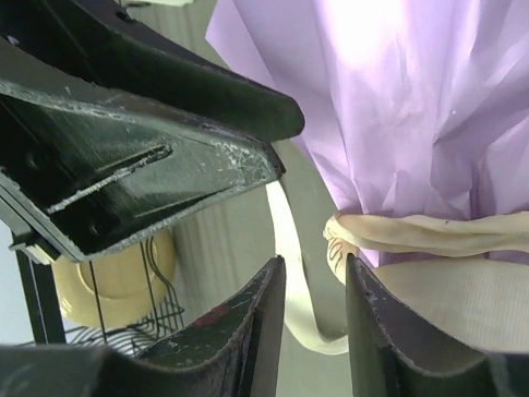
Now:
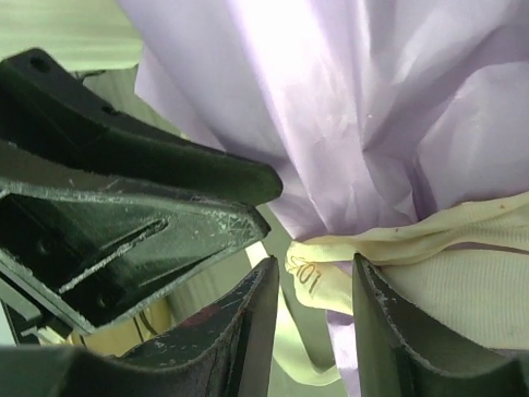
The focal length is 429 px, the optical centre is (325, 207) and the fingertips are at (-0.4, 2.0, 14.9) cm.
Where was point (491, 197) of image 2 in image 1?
out of view
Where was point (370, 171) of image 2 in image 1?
[433, 163]
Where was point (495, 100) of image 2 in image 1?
out of view
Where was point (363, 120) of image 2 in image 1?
[445, 114]
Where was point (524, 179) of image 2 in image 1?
out of view
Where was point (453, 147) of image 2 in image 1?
[525, 156]
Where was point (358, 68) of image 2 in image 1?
[451, 62]
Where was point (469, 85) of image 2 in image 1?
out of view
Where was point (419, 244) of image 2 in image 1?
[466, 241]
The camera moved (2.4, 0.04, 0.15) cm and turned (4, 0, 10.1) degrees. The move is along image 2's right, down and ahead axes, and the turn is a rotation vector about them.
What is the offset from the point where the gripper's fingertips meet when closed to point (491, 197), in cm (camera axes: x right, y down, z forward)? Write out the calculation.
In image 1: out of view, so can't triangulate
Depth by eye ≈ 13.8 cm
Right of the camera = (x - centre x) * depth / focal length = (491 - 325) * 13.8 / 429 = 5.3 cm
Down from the camera = (y - centre y) * depth / focal length = (197 - 207) * 13.8 / 429 = -0.3 cm
Offset = (right, down, depth) - fingertips = (5.3, -0.3, 13.8) - (-0.4, 2.0, 14.9) = (5.7, -2.3, -1.1) cm
Between the fingers? no
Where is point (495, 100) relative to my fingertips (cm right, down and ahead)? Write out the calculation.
In image 1: out of view, so can't triangulate
Depth by eye ≈ 13.1 cm
Right of the camera = (x - centre x) * depth / focal length = (495 - 325) * 13.1 / 429 = 5.2 cm
Down from the camera = (y - centre y) * depth / focal length = (100 - 207) * 13.1 / 429 = -3.3 cm
Offset = (right, down, depth) - fingertips = (5.2, -3.3, 13.1) - (-0.4, 2.0, 14.9) = (5.6, -5.3, -1.8) cm
Between the fingers? no
